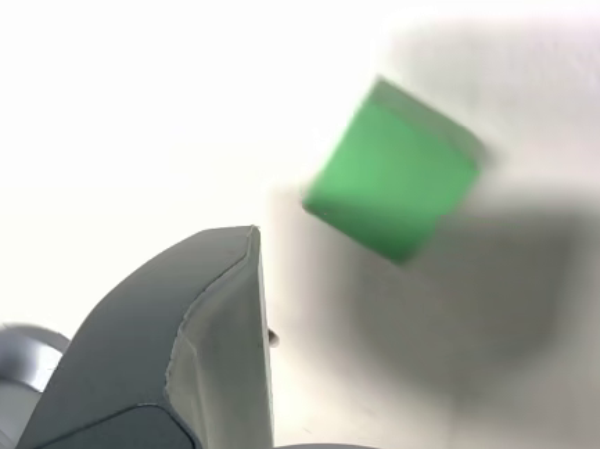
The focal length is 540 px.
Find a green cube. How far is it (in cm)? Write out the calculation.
Position in the image: (394, 172)
Edges: (339, 140), (451, 210)
Apparent span = sqrt((451 - 339)**2 + (210 - 140)**2) = 132 px
True span ~ 4.0 cm
Distance = focal length * true span / apparent span = 540 * 4.0 / 132 = 16.4 cm
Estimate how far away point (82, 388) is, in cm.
7.8
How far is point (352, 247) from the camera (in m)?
0.22
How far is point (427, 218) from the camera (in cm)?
16.5
